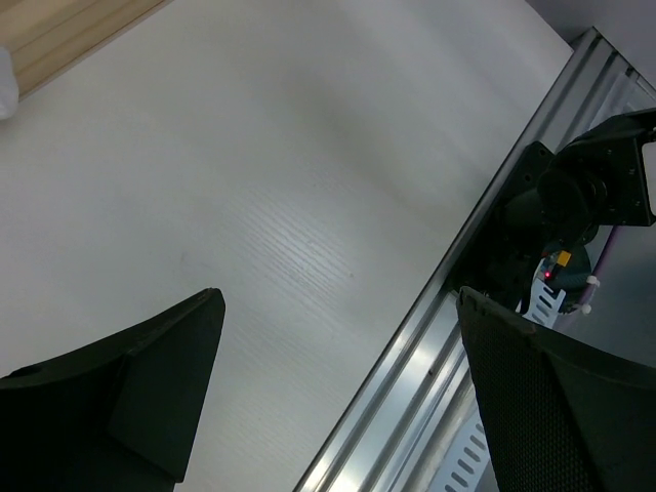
What's the camera depth reading for the metal rail at (410,377), in mm? No need to be exact. 329 millimetres
does pixel (549,331) exceed 40 millimetres in distance from the camera yes
Estimate the true distance between pixel (167,301) and the metal rail at (410,377). (Unit: mm) No need to be exact. 199 millimetres
At what distance from the camera does pixel (199,281) appear, in mm? No need to be exact. 292 millimetres
Please tell me the depth of pixel (167,301) as seen from the camera. (Unit: mm) No need to be exact. 282 millimetres
How far does pixel (25,45) lie from the point of view of this shot, in mm? No need to be exact. 247 millimetres
For the log: distance between pixel (25,45) and pixel (222,200), in mm? No need to be exact. 153 millimetres
Find the depth of pixel (275,324). (Unit: mm) No need to be exact. 303 millimetres
